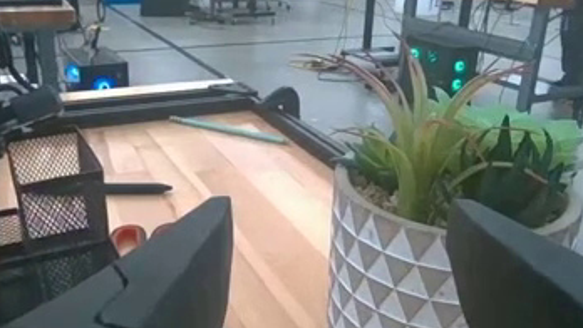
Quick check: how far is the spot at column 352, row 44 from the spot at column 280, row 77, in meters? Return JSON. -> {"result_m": 1.100}
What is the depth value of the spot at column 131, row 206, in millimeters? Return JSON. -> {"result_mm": 519}
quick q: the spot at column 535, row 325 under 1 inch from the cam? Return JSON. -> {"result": false}
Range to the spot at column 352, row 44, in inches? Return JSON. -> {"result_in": 170.1}
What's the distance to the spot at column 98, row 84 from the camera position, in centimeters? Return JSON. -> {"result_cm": 254.2}
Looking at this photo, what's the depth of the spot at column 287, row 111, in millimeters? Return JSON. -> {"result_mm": 791}
